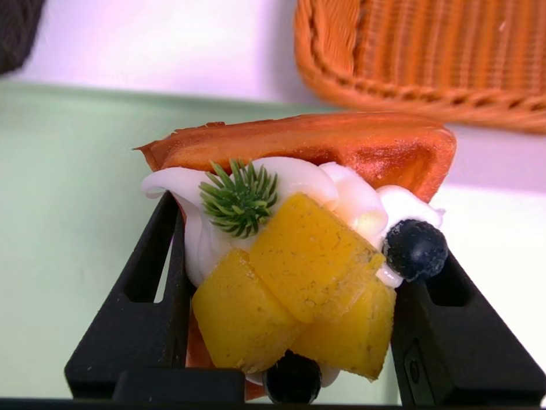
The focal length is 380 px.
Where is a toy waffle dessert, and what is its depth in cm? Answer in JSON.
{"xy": [303, 190], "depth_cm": 8.4}
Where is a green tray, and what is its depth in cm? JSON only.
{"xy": [24, 209], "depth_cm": 29.0}
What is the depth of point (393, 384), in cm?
23.3
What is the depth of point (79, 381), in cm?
6.7
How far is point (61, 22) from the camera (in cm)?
33.3
